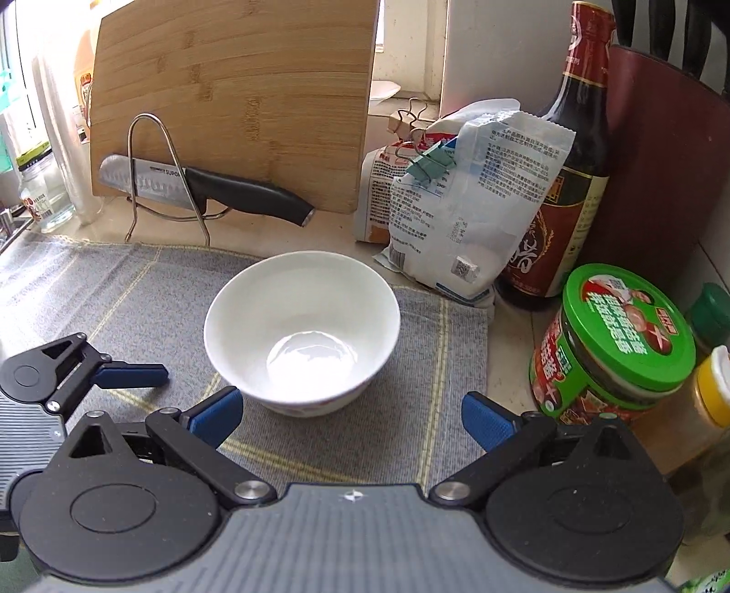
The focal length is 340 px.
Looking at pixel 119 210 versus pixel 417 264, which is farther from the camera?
pixel 119 210

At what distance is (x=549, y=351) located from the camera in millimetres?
189

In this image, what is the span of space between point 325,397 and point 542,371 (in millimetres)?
144

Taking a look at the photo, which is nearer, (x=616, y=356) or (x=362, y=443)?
(x=616, y=356)

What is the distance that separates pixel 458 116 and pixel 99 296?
0.382m

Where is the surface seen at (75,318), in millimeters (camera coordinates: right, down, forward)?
(-280, 7, 259)

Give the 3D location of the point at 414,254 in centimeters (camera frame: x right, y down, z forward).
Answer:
(4.8, -4.5, 26.3)

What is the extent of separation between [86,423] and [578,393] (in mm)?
225

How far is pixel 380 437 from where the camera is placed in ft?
0.634

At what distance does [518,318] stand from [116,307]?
0.365m

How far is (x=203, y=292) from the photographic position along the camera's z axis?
0.279 meters

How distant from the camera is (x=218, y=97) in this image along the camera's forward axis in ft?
0.793

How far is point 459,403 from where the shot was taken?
0.675ft

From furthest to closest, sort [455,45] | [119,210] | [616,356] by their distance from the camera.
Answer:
[119,210], [455,45], [616,356]

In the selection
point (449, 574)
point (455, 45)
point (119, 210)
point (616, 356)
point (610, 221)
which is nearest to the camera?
point (449, 574)

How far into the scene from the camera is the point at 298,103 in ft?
0.763

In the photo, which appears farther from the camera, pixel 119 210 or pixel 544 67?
pixel 119 210

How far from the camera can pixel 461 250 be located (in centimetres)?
23.4

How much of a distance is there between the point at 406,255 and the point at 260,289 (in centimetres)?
12.1

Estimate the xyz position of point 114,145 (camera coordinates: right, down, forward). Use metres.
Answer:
(-0.279, -0.195, 0.288)

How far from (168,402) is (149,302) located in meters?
0.113

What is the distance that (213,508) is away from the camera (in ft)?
0.152

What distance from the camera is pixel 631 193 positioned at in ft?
0.544
